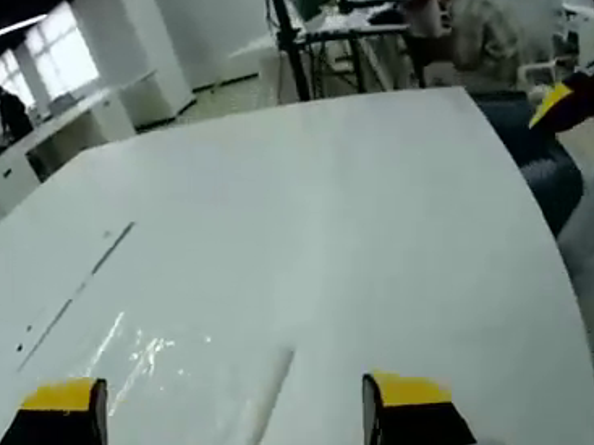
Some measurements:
Estimate, in the real 3D scene, the distance from pixel [49, 156] to pixel [186, 232]. 340.0 cm
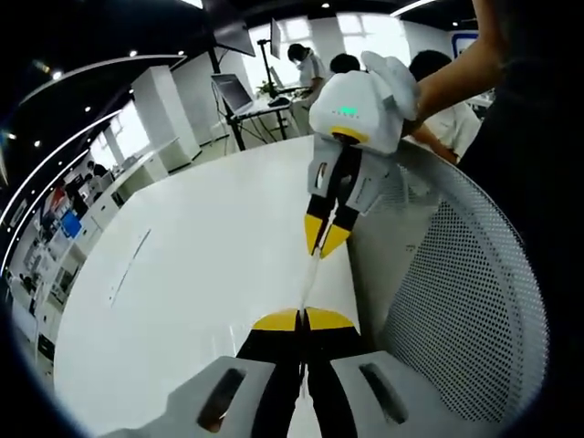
Estimate, in the real 3D scene, the distance from pixel [201, 285] to pixel [301, 280]. 18.4 cm
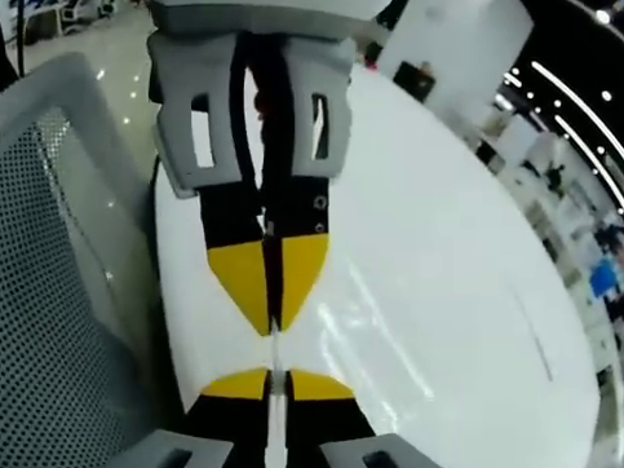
Estimate, in the real 3D scene, the distance from pixel [330, 349] to pixel [383, 141]. 49.7 cm
